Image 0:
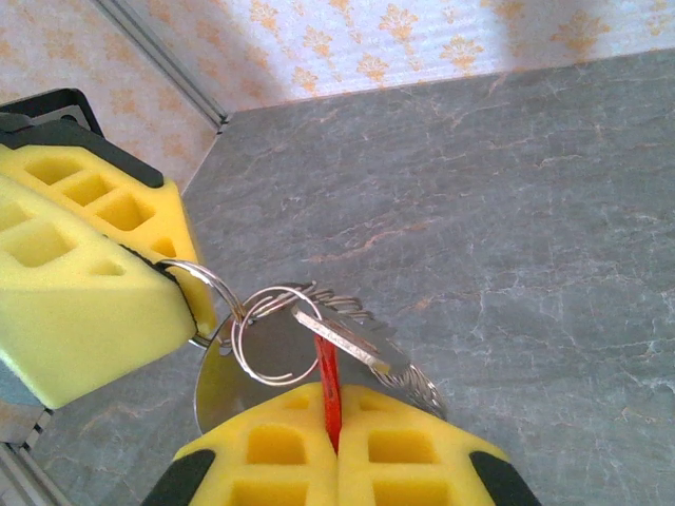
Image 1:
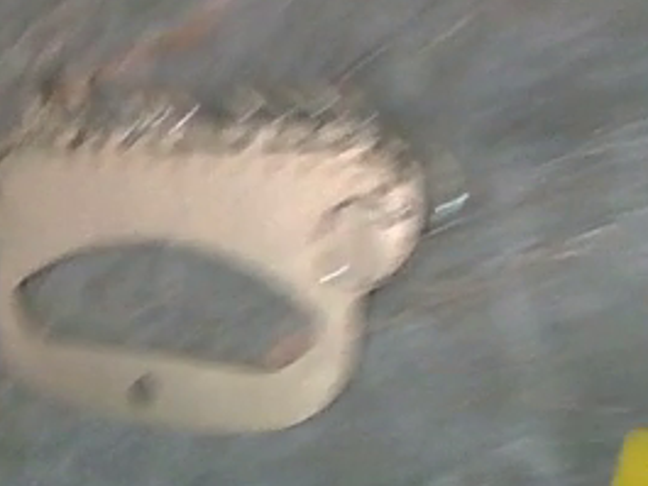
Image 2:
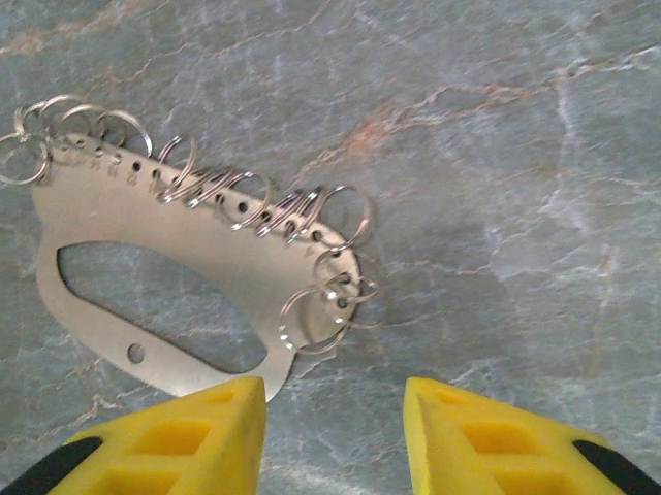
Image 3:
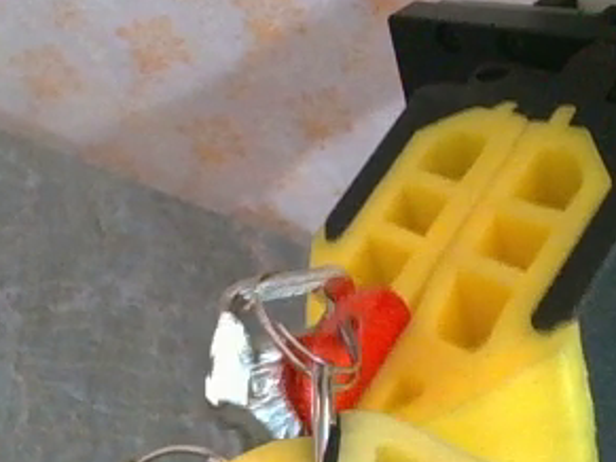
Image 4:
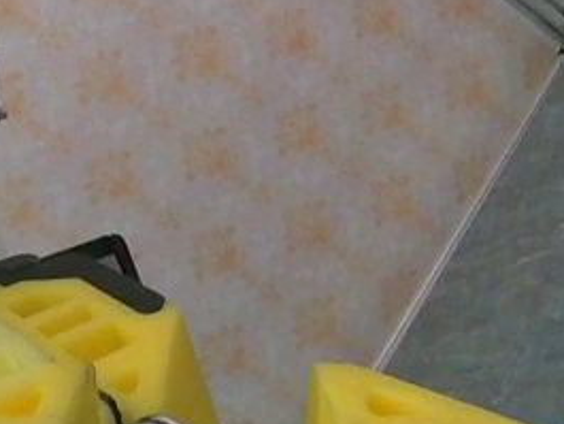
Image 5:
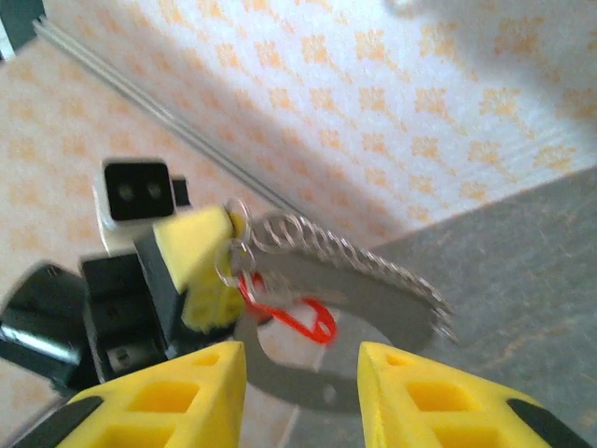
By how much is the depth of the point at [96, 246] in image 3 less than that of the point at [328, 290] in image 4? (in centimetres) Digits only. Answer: 25.1
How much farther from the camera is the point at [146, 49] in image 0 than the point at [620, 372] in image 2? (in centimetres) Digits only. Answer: 66.2
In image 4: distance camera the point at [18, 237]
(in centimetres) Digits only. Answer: 74.5
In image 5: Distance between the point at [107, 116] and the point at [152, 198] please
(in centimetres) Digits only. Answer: 74.0
